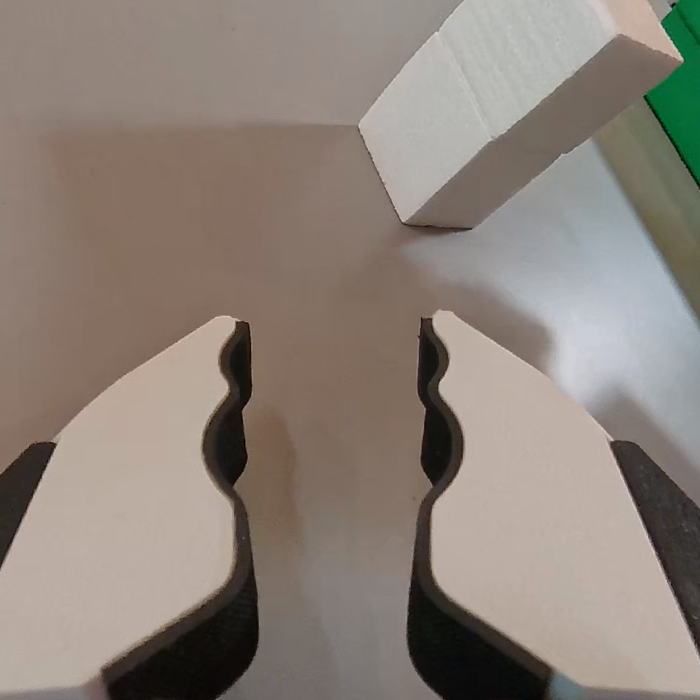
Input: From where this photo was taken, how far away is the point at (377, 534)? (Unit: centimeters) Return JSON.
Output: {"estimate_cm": 18.7}
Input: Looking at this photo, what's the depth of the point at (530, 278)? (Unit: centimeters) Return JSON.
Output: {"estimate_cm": 30.3}
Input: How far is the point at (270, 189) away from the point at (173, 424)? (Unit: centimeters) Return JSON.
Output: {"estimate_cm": 14.8}
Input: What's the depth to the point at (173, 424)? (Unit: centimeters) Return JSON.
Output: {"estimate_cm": 9.5}
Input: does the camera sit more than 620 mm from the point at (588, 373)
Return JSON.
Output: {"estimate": false}
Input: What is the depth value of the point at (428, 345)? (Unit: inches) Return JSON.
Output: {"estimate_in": 4.7}
